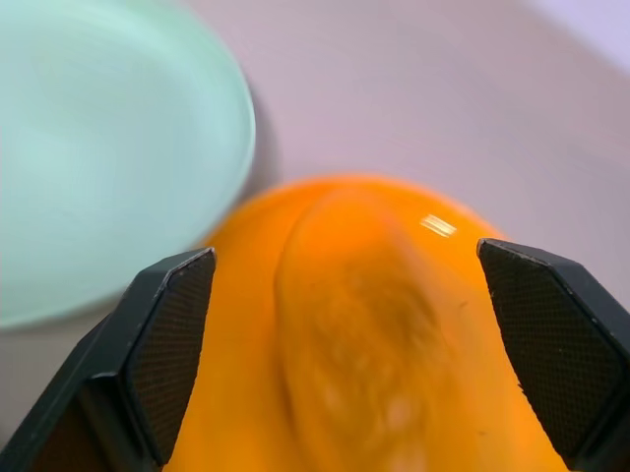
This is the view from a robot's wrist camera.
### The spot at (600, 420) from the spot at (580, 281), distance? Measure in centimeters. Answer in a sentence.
The spot at (600, 420) and the spot at (580, 281) are 2.4 centimeters apart.

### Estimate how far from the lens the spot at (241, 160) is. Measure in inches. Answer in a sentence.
The distance between the lens and the spot at (241, 160) is 7.2 inches.

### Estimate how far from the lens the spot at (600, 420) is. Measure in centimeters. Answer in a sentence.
The camera is separated from the spot at (600, 420) by 6.2 centimeters.

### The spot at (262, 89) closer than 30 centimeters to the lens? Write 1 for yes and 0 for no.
1

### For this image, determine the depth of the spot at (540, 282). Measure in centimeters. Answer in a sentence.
Relative to the camera, the spot at (540, 282) sits at a depth of 7.6 centimeters.

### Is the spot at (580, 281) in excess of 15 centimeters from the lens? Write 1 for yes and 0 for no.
0

